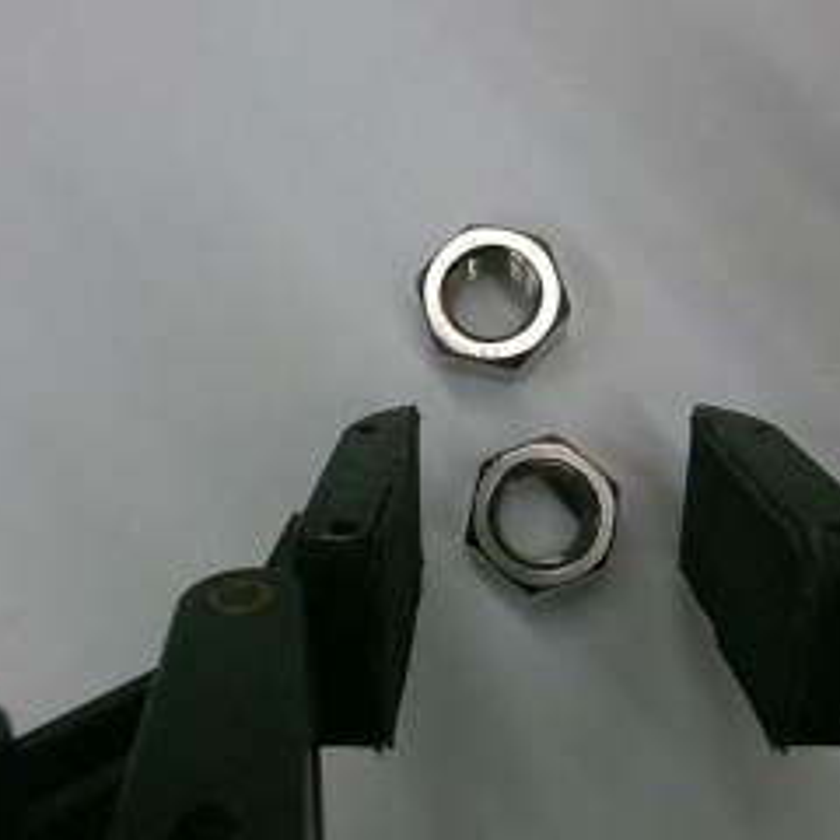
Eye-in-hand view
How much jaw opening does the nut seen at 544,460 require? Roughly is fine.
~0.02 m
